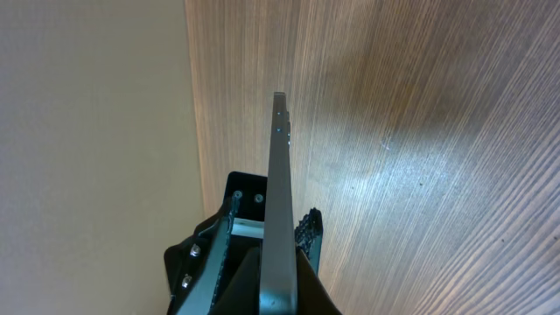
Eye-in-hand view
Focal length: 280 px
what is distance of the surface at (203, 295) to the camera
Report lengths in centimetres.
Answer: 16 centimeters
Has the surface at (417, 156) got more than 17 centimeters of space between it and the camera? Return a boolean.
Answer: True
Distance of the surface at (244, 37) from the lens? Report lengths in centimetres.
Answer: 43 centimeters
The surface at (421, 65) — depth? Report lengths in centimetres.
Answer: 29 centimeters
What is the distance between the camera and the surface at (82, 105)? Report lengths in centimetres.
Answer: 41 centimeters
Could you estimate how far the surface at (75, 246) is from the camera? Report lengths in centimetres.
Answer: 49 centimeters
How far from the camera would you say the surface at (532, 203) is? Report lengths in centimetres.
Answer: 28 centimeters
How far apart are the surface at (421, 65) and the surface at (417, 156) in real space, point to point? Report lengths in centimetres.
Answer: 10 centimeters
